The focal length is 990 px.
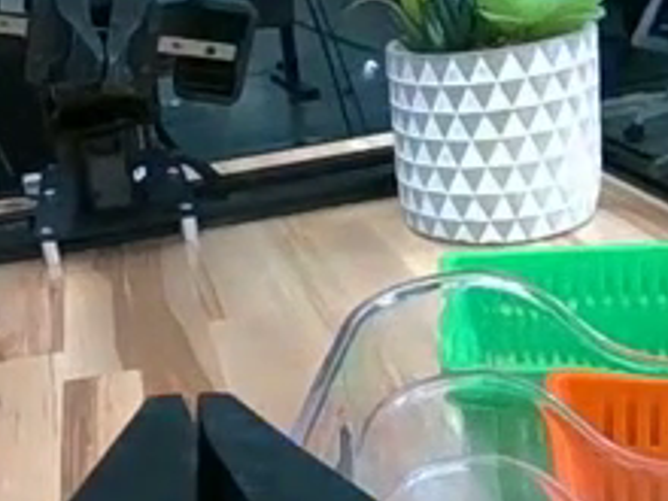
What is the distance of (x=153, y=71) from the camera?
578 millimetres

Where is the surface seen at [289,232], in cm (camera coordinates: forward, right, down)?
(75.8, -3.7, -1.4)

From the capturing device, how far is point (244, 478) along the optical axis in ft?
0.268

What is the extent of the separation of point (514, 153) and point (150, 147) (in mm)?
272

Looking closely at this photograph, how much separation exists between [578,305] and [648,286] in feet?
0.096

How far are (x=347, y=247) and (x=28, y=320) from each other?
23.0 centimetres

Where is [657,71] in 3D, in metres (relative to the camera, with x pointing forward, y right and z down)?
(3.964, 1.136, -0.653)

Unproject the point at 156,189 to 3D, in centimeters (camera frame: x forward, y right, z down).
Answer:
(77.0, -14.1, -4.8)

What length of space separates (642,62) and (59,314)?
143.40 inches

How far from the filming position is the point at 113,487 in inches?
3.06

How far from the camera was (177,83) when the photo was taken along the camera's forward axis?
0.618 metres

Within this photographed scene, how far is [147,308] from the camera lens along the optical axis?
0.646 meters

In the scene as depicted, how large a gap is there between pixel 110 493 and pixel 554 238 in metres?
0.646

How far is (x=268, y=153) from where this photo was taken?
954 mm

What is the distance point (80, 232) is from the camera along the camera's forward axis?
0.746 m

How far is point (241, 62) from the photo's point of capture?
63.0 cm

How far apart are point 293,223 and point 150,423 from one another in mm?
689

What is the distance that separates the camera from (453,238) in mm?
706
